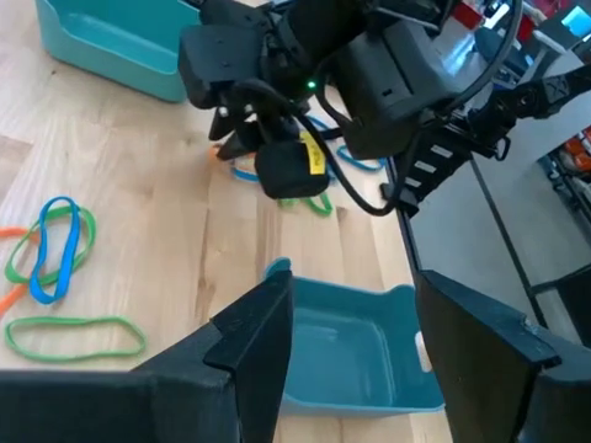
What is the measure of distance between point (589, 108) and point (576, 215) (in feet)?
2.820

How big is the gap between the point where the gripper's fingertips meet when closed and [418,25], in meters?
0.199

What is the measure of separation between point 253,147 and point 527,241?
2.570 meters

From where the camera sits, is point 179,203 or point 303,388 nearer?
point 303,388

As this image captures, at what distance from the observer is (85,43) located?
363 millimetres

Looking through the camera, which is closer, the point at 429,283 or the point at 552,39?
the point at 429,283

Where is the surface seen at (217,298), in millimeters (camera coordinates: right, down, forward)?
(-61, 60, 316)

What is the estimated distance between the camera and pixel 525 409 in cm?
5.9

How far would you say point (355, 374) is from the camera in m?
0.327

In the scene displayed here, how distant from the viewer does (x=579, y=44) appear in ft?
8.959

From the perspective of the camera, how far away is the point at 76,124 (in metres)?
0.351

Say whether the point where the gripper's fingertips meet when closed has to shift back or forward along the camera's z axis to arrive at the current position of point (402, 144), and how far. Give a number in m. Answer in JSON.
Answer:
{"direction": "forward", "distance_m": 0.157}

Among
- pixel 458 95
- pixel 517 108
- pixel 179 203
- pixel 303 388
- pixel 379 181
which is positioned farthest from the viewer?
pixel 517 108

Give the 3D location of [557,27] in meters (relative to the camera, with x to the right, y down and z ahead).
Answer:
(1.837, -1.362, 2.685)

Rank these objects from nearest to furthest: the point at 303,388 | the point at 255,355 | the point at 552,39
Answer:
1. the point at 255,355
2. the point at 303,388
3. the point at 552,39

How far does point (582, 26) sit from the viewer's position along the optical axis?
266.5 centimetres

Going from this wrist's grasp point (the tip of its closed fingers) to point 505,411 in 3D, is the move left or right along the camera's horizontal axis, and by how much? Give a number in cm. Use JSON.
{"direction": "right", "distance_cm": 1.9}

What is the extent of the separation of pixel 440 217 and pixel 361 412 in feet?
6.558

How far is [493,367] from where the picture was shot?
6.8cm

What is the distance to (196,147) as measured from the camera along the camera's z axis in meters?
0.401

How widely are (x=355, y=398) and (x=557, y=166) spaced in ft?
11.994

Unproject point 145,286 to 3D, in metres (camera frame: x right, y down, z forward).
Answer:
(-0.108, 0.047, 0.296)

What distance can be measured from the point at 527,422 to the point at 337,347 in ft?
0.944

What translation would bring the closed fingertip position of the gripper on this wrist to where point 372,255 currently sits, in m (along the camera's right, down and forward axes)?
(0.067, 0.017, 0.319)

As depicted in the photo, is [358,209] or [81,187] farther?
[358,209]

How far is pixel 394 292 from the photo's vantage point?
33.9 cm

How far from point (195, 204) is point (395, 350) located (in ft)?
0.717
